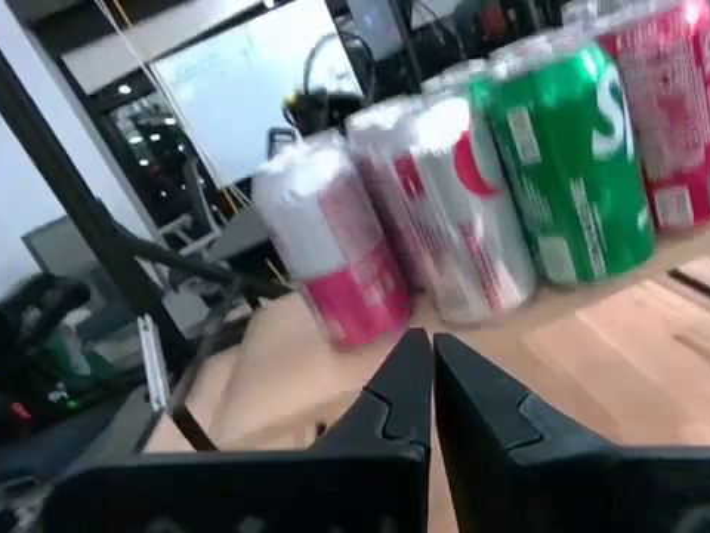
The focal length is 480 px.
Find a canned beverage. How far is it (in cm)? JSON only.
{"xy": [308, 194], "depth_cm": 26.6}
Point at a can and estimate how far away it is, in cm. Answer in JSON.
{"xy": [561, 126], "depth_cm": 22.2}
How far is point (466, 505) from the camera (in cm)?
7.7
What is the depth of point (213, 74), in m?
3.097
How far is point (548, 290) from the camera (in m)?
0.274
